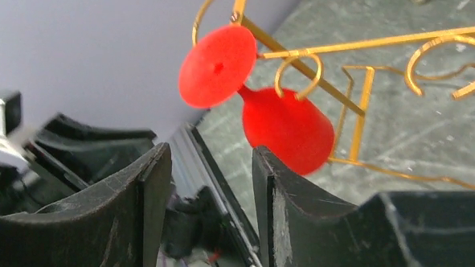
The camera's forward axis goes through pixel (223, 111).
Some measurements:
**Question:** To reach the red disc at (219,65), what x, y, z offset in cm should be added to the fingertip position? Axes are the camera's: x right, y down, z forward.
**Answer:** (-0.1, -5.4, 10.4)

